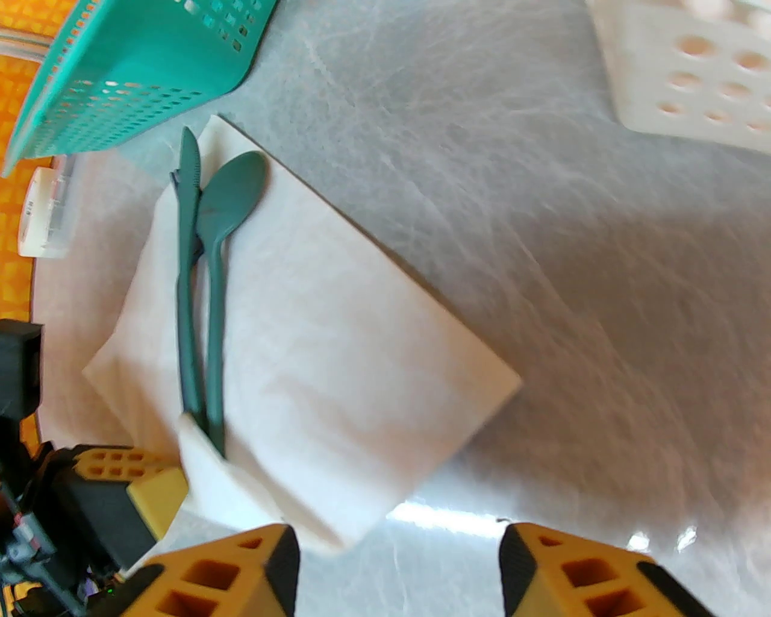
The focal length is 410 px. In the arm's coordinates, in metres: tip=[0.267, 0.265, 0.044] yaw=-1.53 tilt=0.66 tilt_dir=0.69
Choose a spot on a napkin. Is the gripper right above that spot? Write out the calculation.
Napkin: at (357, 384)
Where the gripper would land: (450, 483)
Offset right in the picture ≈ -0.034 m
Offset up in the picture ≈ 0.032 m
Picture right, in the arm's axes = (cos(yaw), sin(yaw)) = (cos(-1.53), sin(-1.53)) = (0.041, -0.999)
Picture up, in the arm's axes = (-sin(yaw), cos(yaw)) = (0.999, 0.041)
Move = offset right × picture right + offset up × picture up = -0.034 × (0.041, -0.999) + 0.032 × (0.999, 0.041) = (0.031, 0.035) m
New position = tip + move = (0.267, 0.265) + (0.031, 0.035) = (0.298, 0.300) m
Length of the move = √(0.031² + 0.035²) = 0.047 m
Lined up (within 0.02 m)? 0.047 ≥ 0.02, so no
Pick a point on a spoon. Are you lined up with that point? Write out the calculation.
Spoon: at (231, 196)
Where the gripper would land: (450, 483)
Offset right in the picture ≈ -0.091 m
Offset up in the picture ≈ 0.110 m
Picture right, in the arm's axes = (cos(yaw), sin(yaw)) = (cos(-1.53), sin(-1.53)) = (0.041, -0.999)
Picture up, in the arm's axes = (-sin(yaw), cos(yaw)) = (0.999, 0.041)
Move = offset right × picture right + offset up × picture up = -0.091 × (0.041, -0.999) + 0.110 × (0.999, 0.041) = (0.106, 0.095) m
New position = tip + move = (0.267, 0.265) + (0.106, 0.095) = (0.373, 0.360) m
Length of the move = √(0.106² + 0.095²) = 0.142 m
Lined up (within 0.02 m)? 0.142 ≥ 0.02, so no
